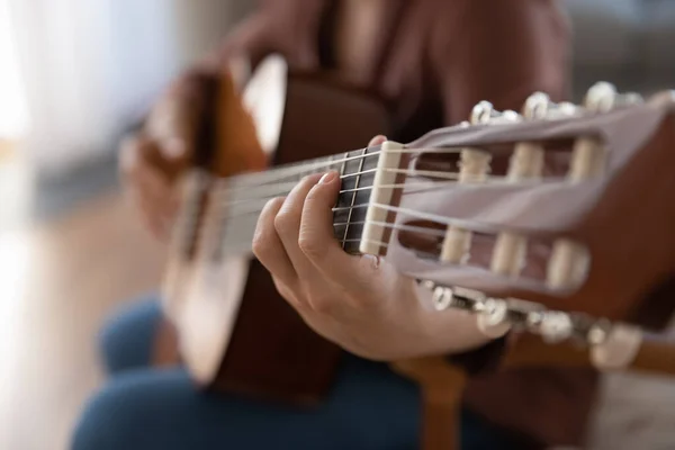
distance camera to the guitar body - 789 mm
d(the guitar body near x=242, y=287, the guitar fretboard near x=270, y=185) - 90 mm
